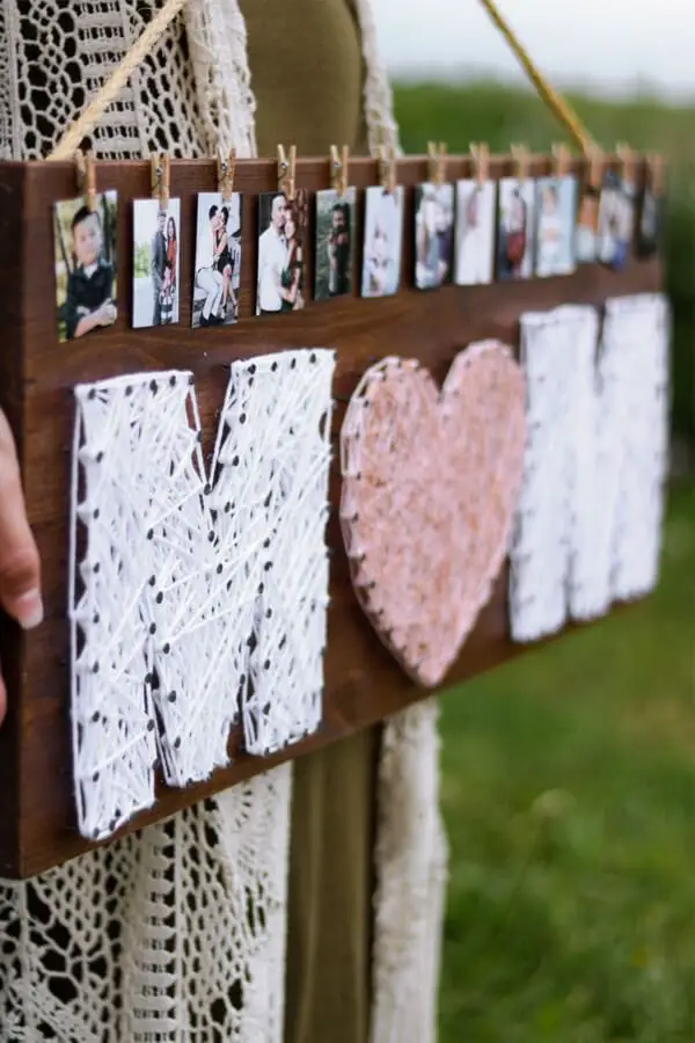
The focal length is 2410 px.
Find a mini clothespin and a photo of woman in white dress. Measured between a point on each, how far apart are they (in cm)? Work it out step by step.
Mini clothespin: pixel (86, 177), depth ≈ 98.9 cm
Photo of woman in white dress: pixel (382, 241), depth ≈ 118.9 cm
Gap in the image plane ≈ 12.4 cm
Depth gap = 118.9 - 98.9 = 20.0 cm
Distance = sqrt(gap in the image plane^2 + depth gap^2) = sqrt(12.4^2 + 20.0^2) = 23.5 cm
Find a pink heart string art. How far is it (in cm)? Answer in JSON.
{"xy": [431, 498], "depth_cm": 124.0}
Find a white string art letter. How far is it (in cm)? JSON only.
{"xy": [196, 576], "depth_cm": 107.0}
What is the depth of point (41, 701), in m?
1.005
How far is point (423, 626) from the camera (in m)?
1.252
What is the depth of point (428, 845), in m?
1.340
